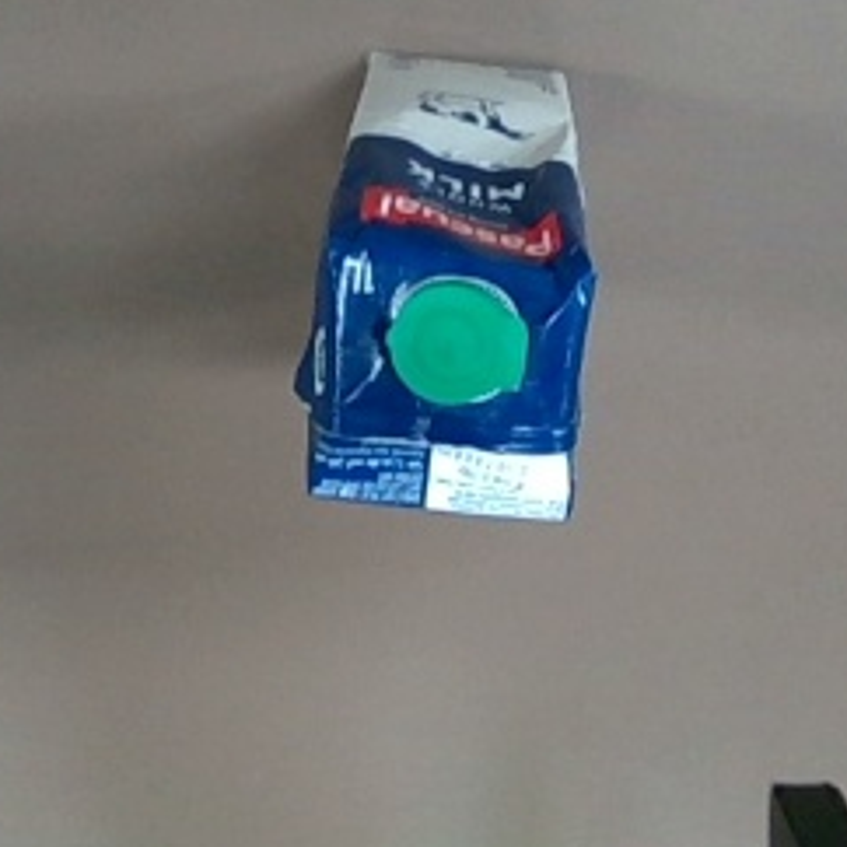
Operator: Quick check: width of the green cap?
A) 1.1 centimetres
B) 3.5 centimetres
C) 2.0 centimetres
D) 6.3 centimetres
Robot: B) 3.5 centimetres
